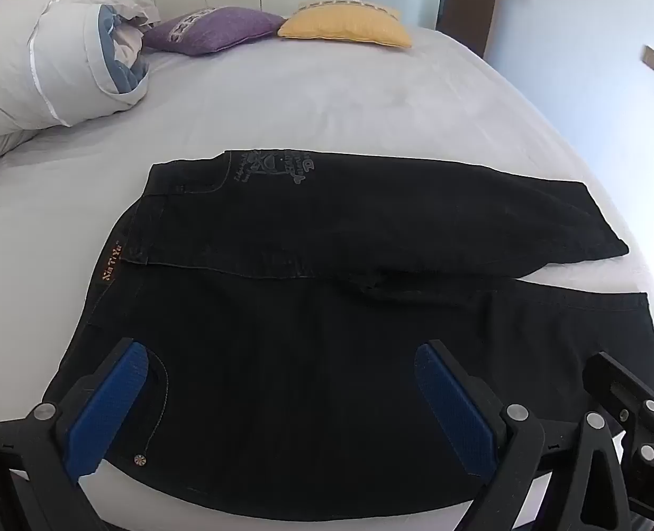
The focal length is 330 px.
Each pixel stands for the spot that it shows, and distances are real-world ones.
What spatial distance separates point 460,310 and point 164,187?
1.240 feet

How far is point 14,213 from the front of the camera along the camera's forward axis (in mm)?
355

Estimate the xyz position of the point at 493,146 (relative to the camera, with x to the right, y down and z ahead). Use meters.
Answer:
(0.333, -0.226, 0.555)

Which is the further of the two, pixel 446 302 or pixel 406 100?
pixel 406 100

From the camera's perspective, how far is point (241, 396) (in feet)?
0.823

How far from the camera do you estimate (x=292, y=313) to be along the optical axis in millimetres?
302

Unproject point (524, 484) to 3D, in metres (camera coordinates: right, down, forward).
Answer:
(0.045, 0.048, 0.050)

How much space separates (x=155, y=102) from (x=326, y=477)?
0.727 meters

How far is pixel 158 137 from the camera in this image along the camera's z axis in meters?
0.488

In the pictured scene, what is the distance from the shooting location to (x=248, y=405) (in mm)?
247

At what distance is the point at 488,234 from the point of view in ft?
1.237

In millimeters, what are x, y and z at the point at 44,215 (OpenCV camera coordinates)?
(-425, -74, 358)

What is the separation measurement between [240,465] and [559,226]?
50.4 cm

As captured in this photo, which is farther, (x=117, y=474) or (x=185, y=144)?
(x=185, y=144)

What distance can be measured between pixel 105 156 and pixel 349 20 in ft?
2.770

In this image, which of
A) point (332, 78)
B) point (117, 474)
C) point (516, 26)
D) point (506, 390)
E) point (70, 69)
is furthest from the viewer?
point (516, 26)

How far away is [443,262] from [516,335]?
11.5 centimetres

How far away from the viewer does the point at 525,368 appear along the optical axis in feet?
0.924

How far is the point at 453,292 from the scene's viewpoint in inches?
12.75

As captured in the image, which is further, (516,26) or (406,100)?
(516,26)

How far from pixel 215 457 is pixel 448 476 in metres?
0.190

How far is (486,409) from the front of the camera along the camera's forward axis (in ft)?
0.251

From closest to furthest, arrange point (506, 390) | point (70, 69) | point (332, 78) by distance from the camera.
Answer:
1. point (506, 390)
2. point (70, 69)
3. point (332, 78)
